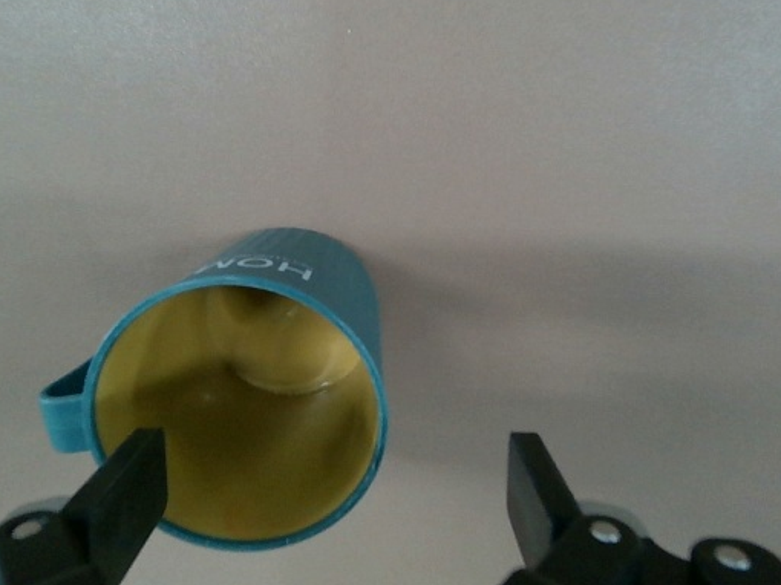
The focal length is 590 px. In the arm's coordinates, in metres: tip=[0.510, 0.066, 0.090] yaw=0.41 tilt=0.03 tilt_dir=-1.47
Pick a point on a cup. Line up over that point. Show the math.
Cup: pixel (250, 359)
Going straight down, the gripper lands at: (356, 342)
Gap right in the image ≈ -0.044 m
Gap up in the image ≈ -0.007 m
Image right, in the arm's axes = (cos(yaw), sin(yaw)) = (cos(0.41), sin(0.41)) = (0.917, 0.399)
Image up, in the arm's axes = (-sin(yaw), cos(yaw)) = (-0.399, 0.917)
Move = gap right * image right + gap up * image up = -0.044 * (0.917, 0.399) + (-0.007) * (-0.399, 0.917) = (-0.038, -0.024) m
New position = tip + move = (0.510, 0.066) + (-0.038, -0.024) = (0.472, 0.042) m
Length of the move = sqrt((-0.038)^2 + (-0.024)^2) = 0.045 m
Already lined up (within 0.02 m)? 0.045 >= 0.02, so no
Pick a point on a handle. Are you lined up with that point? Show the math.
Handle: pixel (60, 400)
Going straight down, the gripper lands at: (356, 342)
Gap right in the image ≈ -0.083 m
Gap up in the image ≈ 0.011 m, ignoring height (the point only appears below the landing spot because of the viewpoint)
Image right, in the arm's axes = (cos(yaw), sin(yaw)) = (cos(0.41), sin(0.41)) = (0.917, 0.399)
Image up, in the arm's axes = (-sin(yaw), cos(yaw)) = (-0.399, 0.917)
Move = gap right * image right + gap up * image up = -0.083 * (0.917, 0.399) + 0.011 * (-0.399, 0.917) = (-0.081, -0.023) m
New position = tip + move = (0.510, 0.066) + (-0.081, -0.023) = (0.429, 0.043) m
Length of the move = sqrt((-0.081)^2 + (-0.023)^2) = 0.084 m
Lined up (within 0.02 m)? 0.084 >= 0.02, so no
